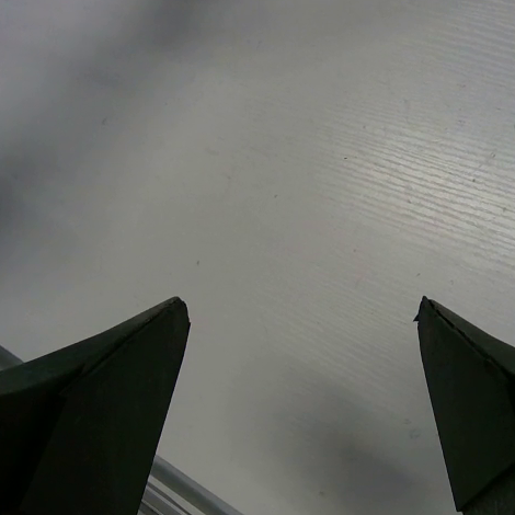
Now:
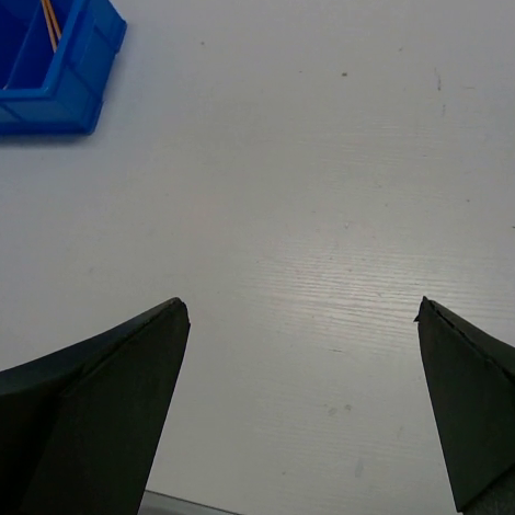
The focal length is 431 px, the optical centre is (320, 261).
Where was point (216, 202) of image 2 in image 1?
[292, 42]
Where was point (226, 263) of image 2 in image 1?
[290, 152]
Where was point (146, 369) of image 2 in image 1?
on the gripper
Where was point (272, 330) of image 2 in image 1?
[343, 279]
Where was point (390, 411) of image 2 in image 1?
hidden
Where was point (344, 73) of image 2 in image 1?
out of view
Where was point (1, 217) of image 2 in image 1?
out of view
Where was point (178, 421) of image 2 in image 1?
[187, 372]
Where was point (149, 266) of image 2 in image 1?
[178, 134]
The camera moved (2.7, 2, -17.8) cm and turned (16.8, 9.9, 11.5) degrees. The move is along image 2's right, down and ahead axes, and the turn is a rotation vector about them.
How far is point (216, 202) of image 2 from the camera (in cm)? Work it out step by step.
In image 1: (292, 42)
Lens distortion: small
Without the rotation = (292, 42) rotated by (-16.8, -9.9, -11.5) degrees = (193, 195)
Parallax in x = 193 − 216 = -23 px
Pixels from centre = 193 − 320 = -127 px
Depth = (focal length × move right − pixels from centre × move ahead) / parallax = (431 × 2.7 − (-127) × (-17.8)) / (-23) = (1163.7 − 2260.6) / (-23) = -1096.9 / (-23) = 47.7 cm
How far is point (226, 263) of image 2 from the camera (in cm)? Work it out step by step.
In image 1: (290, 152)
Lens distortion: small
Without the rotation = (290, 152) rotated by (-16.8, -9.9, -11.5) degrees = (207, 294)
Parallax in y = 294 − 263 = 31 px
Pixels from centre = 294 − 261 = 33 px
Depth = (focal length × move down − pixels from centre × move ahead) / parallax = (431 × 2 − 33 × (-17.8)) / 31 = (862 − (-587.4)) / 31 = 1449.4 / 31 = 46.8 cm
